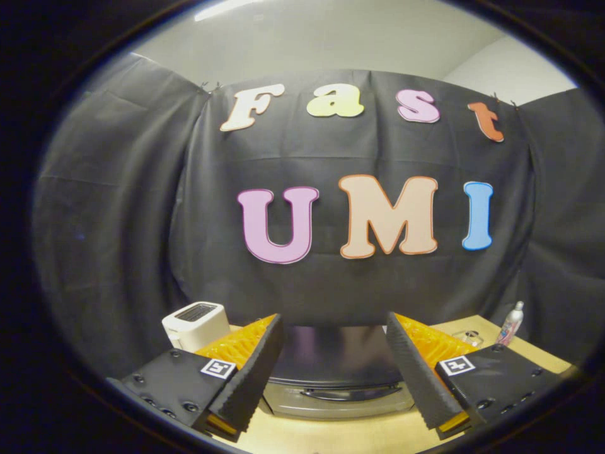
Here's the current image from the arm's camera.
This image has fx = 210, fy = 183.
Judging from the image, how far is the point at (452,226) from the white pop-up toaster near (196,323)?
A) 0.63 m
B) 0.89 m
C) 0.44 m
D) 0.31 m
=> B) 0.89 m
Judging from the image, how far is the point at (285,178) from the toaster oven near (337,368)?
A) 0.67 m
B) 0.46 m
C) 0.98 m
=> A) 0.67 m
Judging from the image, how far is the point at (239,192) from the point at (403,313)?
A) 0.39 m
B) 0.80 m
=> B) 0.80 m
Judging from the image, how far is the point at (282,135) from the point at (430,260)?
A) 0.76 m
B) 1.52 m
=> A) 0.76 m
